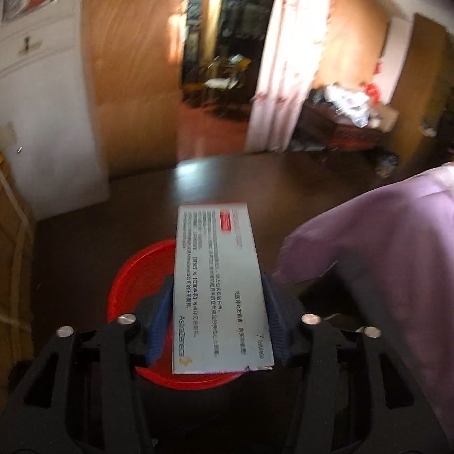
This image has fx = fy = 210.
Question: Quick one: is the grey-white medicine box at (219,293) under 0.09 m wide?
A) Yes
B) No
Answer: A)

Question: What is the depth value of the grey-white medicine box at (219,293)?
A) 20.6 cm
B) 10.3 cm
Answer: B)

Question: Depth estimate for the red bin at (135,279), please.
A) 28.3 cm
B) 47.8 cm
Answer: A)

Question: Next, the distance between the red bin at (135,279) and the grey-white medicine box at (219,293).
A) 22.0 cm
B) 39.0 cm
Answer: A)

